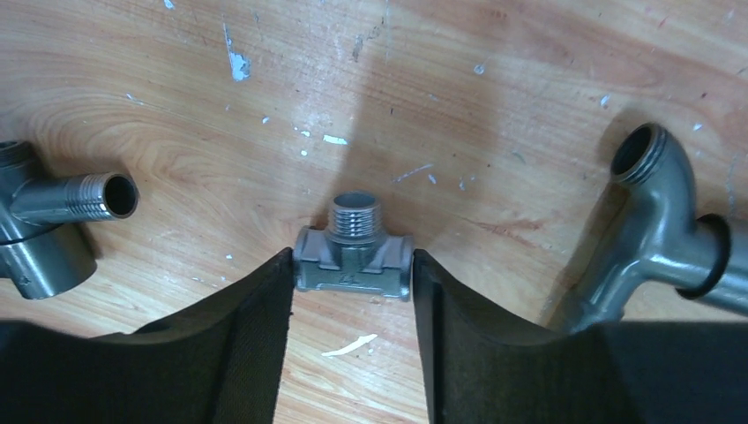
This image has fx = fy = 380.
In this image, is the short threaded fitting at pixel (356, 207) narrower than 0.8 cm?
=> nope
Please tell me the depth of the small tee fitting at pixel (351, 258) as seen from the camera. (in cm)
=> 13.3 cm
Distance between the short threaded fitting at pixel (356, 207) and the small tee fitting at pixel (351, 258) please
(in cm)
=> 1.8 cm
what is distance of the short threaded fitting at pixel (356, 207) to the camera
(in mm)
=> 131 mm
